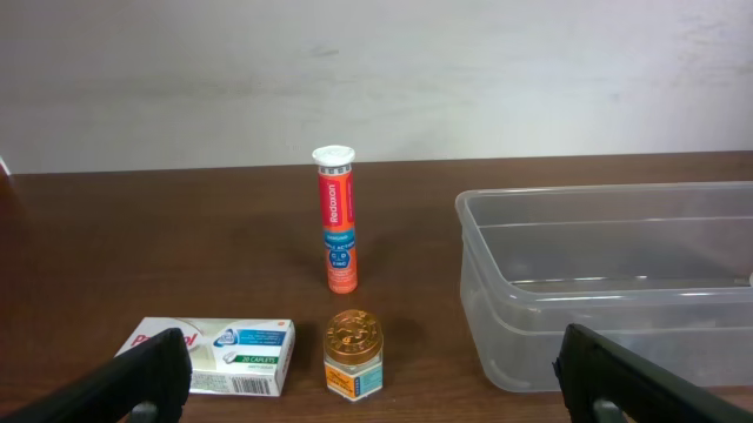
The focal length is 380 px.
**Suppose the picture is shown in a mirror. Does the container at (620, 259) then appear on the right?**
No.

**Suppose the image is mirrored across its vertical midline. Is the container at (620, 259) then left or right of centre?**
Left.

